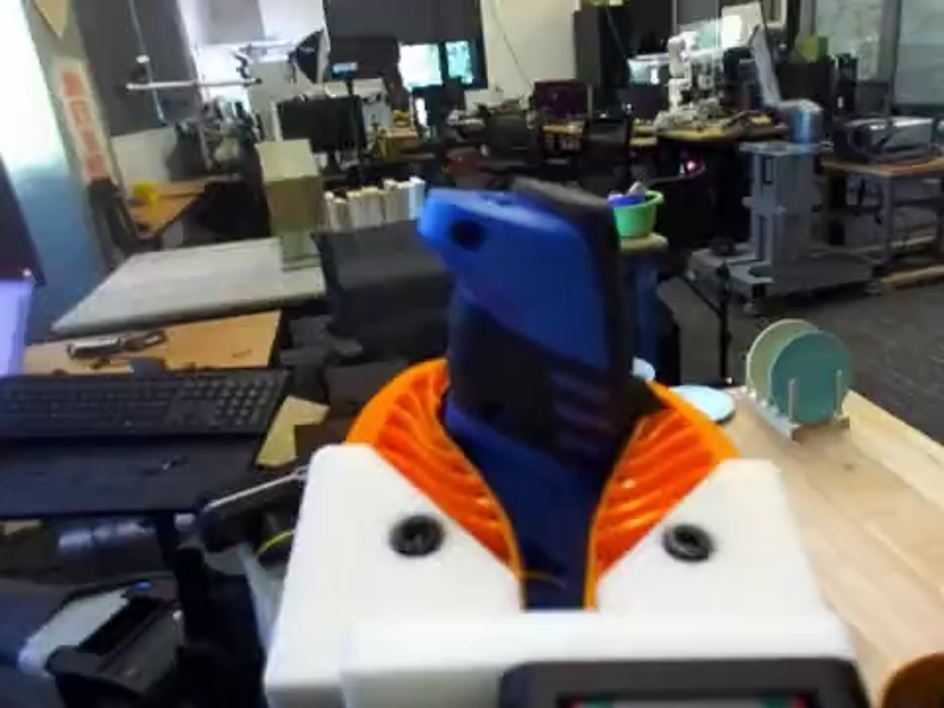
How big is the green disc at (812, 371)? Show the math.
Actual size ≈ 11.4 cm
Edge pixels: (789, 418), (830, 336)
Apparent size = √((830 − 789)² + (418 − 336)²) = 92 px
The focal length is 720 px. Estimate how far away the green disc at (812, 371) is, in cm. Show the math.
Depth = focal length × actual size ÷ apparent size = 720 × 11.4 ÷ 92 = 89.2 cm
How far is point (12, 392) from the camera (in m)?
1.057
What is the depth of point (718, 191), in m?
4.544
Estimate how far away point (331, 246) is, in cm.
204.7
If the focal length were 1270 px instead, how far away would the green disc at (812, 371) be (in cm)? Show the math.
Depth = focal length × actual size ÷ apparent size = 1270 × 11.4 ÷ 92 = 157.4 cm
